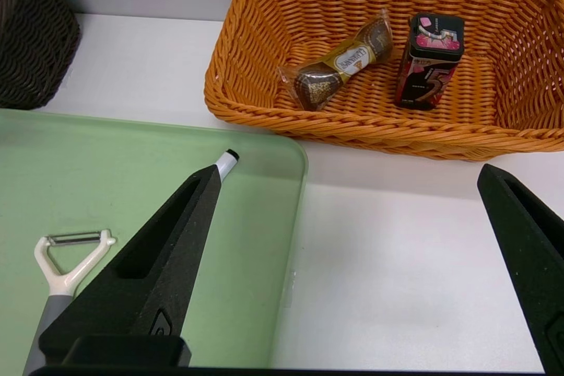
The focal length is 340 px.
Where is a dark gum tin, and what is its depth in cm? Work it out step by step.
Position in the image: (429, 59)
Edge pixels: (402, 56), (455, 67)
Size in pixels = √((455 - 402)² + (67 - 56)²) = 54 px
Physical size ≈ 4.5 cm
Distance from the camera = focal length · physical size / size in pixels = 340 · 4.5 / 54 = 28.3 cm
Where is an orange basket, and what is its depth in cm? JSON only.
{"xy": [399, 130], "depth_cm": 25.0}
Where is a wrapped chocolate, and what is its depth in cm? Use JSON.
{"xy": [334, 67], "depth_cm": 32.5}
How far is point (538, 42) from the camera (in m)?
0.306
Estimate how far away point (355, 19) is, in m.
0.367
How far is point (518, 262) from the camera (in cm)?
9.9
